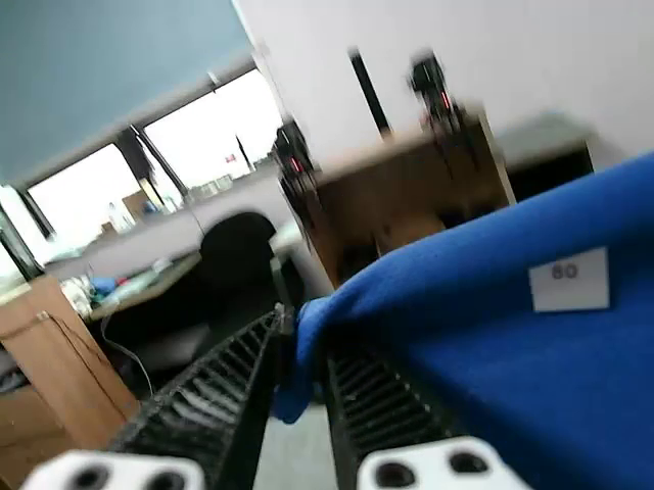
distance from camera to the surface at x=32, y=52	229.2 centimeters
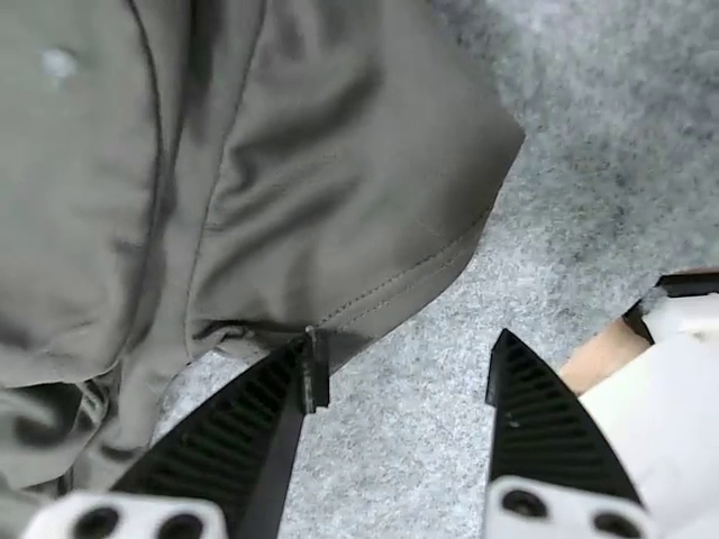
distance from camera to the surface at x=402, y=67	14.4 centimeters
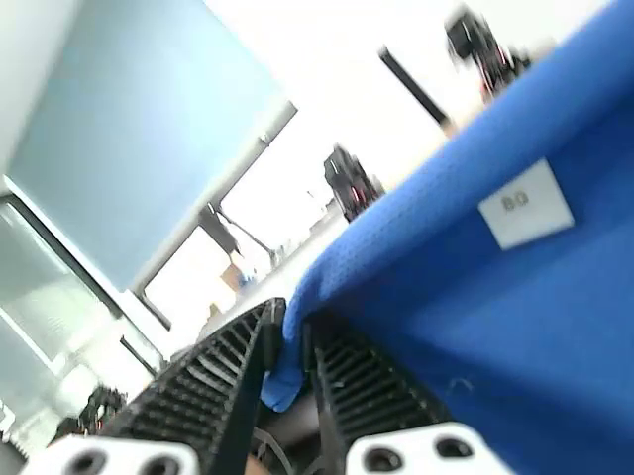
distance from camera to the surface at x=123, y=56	222.7 centimeters
